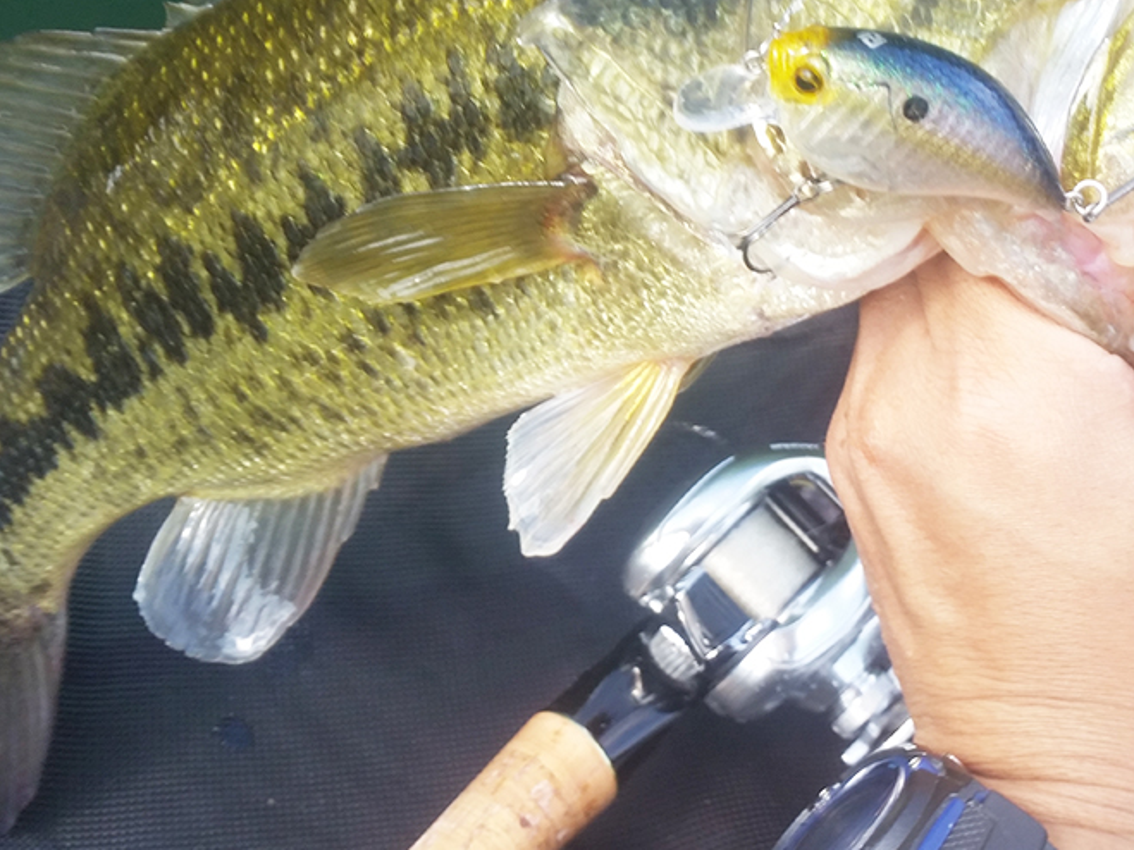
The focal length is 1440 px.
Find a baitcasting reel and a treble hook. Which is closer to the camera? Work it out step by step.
Baitcasting reel: at (768, 601), depth: about 35.4 cm
Treble hook: at (1102, 195), depth: about 25.7 cm
Comparison: 25.7 < 35.4
Answer: treble hook
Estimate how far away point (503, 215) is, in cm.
29.2
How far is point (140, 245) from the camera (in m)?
0.321
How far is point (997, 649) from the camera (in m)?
0.282
